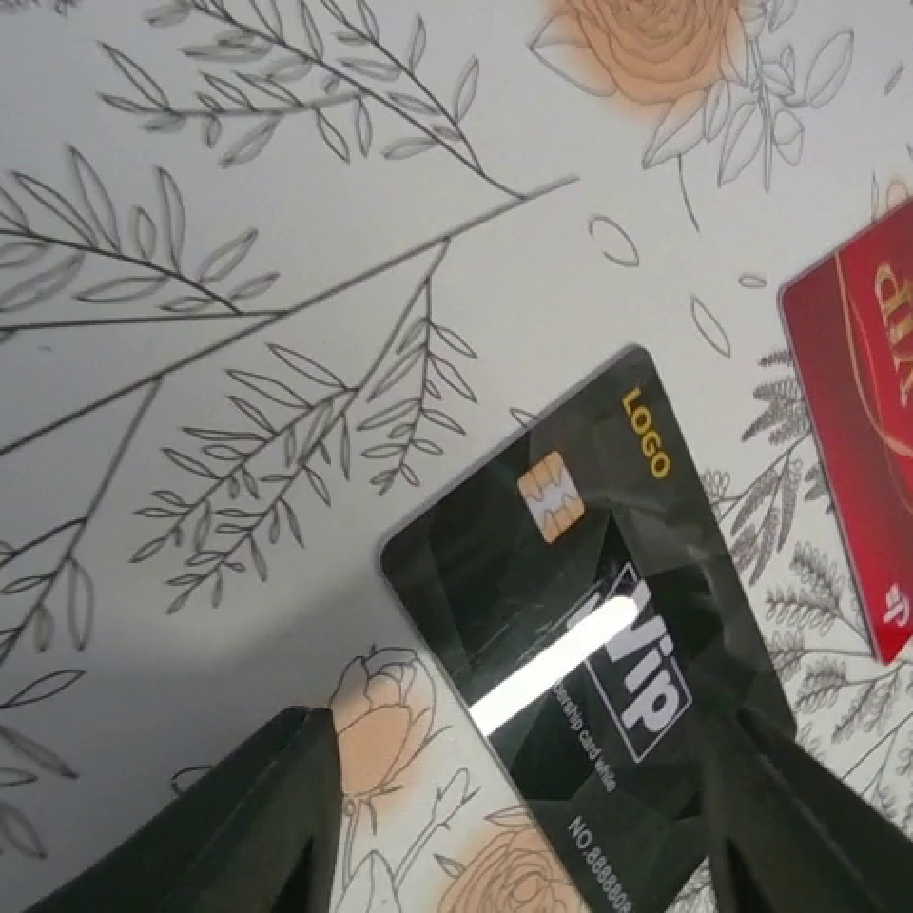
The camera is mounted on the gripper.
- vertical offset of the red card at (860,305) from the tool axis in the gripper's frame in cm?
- up by 3.0 cm
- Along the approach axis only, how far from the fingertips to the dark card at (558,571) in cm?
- 3.1 cm
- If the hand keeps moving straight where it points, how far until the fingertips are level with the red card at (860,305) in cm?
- 8.7 cm
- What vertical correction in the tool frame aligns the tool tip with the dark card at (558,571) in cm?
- up by 0.5 cm
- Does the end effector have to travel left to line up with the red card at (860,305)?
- no
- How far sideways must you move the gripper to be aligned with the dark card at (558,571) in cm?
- right by 0.5 cm
